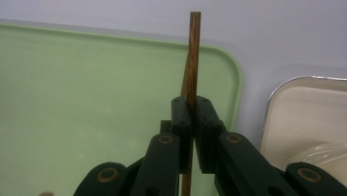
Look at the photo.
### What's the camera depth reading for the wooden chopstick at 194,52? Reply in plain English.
0.090 metres or so.

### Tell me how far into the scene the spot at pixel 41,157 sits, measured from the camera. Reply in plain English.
Approximately 0.245 metres.

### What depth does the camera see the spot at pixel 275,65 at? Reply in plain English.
Looks like 0.168 metres.

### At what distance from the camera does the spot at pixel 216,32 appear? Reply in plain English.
The depth is 0.181 metres.

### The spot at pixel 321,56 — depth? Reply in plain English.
Maybe 0.160 metres.

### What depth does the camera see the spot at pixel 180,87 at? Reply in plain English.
0.190 metres from the camera.

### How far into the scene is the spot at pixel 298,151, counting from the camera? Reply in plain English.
0.161 metres or so.

